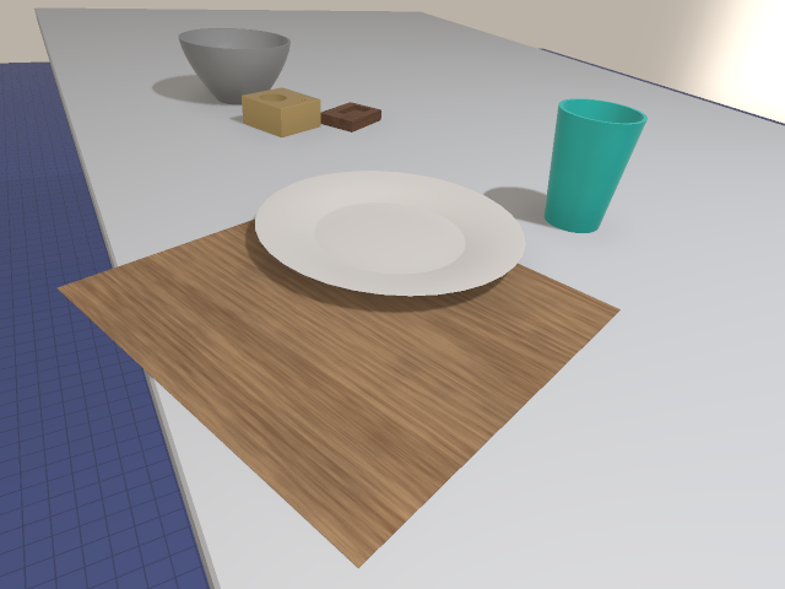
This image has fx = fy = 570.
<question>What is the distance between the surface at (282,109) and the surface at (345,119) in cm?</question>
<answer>~8.3 centimeters</answer>
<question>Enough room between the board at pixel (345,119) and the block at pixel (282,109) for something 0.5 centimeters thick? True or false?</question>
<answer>True</answer>
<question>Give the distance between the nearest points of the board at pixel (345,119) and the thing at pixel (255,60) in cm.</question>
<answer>~8.8 centimeters</answer>
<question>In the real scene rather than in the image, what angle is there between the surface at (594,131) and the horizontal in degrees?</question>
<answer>~84 deg</answer>
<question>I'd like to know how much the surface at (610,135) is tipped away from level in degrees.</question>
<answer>~84 deg</answer>
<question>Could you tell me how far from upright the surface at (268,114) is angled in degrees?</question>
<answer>~0 deg</answer>
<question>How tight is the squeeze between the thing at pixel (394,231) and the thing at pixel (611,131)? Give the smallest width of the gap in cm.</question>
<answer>~4.6 centimeters</answer>
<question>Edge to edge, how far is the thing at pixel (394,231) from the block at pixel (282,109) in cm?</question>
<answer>~15.4 centimeters</answer>
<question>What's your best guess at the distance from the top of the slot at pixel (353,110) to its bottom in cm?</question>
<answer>~0.6 centimeters</answer>
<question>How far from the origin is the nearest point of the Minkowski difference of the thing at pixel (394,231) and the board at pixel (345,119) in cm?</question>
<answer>~16.5 centimeters</answer>
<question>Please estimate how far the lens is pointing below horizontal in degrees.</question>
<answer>~34 deg</answer>
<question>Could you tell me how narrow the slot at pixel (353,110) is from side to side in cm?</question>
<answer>~2.5 centimeters</answer>
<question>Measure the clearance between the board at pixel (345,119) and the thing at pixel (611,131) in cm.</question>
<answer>~27.4 centimeters</answer>
